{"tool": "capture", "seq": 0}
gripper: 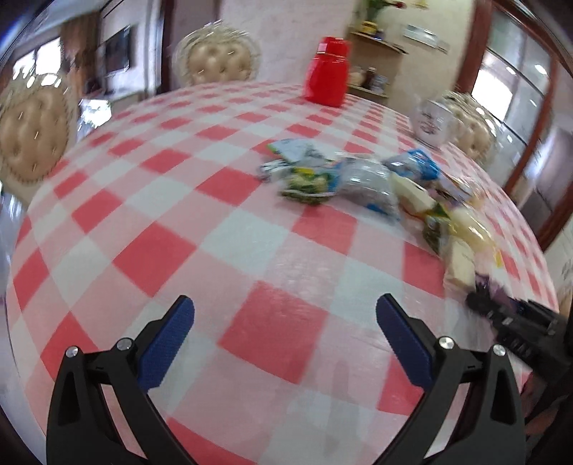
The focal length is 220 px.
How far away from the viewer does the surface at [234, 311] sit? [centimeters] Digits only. 14
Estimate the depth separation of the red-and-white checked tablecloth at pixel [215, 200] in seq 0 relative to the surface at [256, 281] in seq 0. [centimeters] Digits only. 5
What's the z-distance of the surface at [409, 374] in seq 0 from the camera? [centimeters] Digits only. 7
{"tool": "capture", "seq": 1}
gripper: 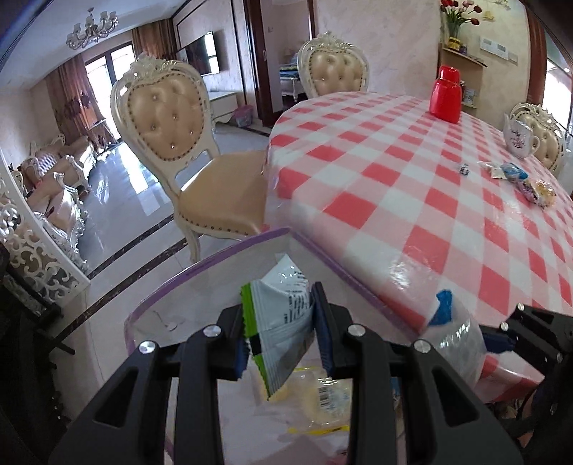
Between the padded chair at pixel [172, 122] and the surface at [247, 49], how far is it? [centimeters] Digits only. 212
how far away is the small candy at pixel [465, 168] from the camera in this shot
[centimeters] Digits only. 33
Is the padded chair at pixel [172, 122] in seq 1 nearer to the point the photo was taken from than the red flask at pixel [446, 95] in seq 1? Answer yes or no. no
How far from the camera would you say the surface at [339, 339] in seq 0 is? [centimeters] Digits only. 13
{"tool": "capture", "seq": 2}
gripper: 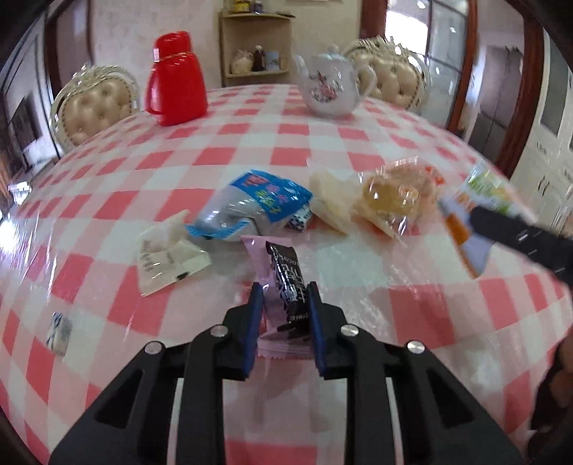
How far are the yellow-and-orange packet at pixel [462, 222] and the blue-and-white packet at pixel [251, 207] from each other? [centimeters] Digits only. 14
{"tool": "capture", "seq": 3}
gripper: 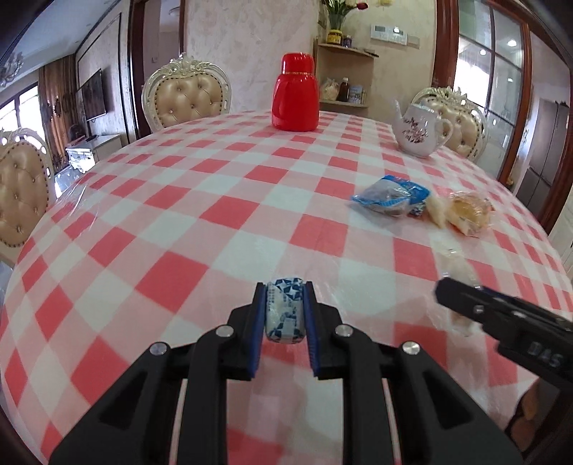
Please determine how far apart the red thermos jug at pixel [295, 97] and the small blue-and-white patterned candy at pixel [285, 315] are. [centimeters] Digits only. 57
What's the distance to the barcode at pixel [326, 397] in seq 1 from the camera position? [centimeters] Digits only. 20
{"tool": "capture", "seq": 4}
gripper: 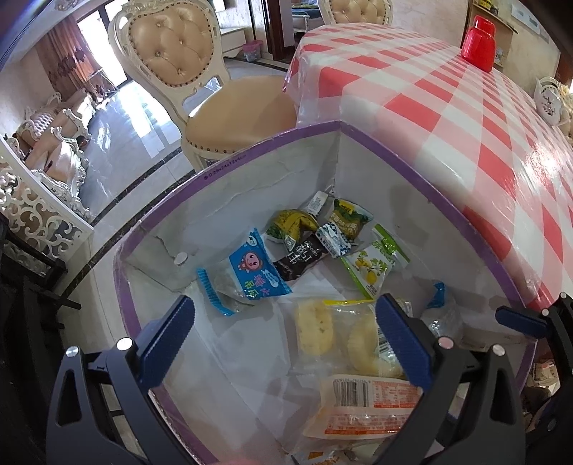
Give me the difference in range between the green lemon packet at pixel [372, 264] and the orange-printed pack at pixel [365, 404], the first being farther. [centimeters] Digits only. 10
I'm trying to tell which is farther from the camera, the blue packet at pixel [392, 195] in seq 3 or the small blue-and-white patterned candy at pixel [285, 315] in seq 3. blue packet
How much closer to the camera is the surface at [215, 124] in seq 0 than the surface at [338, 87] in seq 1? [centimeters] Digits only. 80
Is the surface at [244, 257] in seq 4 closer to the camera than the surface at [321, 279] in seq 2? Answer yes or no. no
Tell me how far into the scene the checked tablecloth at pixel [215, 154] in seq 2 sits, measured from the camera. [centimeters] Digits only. 30
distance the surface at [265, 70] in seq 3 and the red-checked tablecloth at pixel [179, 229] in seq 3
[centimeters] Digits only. 129
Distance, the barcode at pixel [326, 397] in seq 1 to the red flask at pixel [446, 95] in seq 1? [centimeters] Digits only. 96
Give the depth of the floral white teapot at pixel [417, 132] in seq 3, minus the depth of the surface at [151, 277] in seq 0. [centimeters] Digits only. 31
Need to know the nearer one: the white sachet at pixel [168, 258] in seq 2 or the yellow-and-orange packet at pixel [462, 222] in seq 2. yellow-and-orange packet
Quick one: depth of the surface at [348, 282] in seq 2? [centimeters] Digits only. 16
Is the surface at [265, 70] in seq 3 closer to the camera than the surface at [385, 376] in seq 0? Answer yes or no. no
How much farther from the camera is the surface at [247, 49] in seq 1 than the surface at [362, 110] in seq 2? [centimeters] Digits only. 142
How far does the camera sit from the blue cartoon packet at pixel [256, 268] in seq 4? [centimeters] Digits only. 21
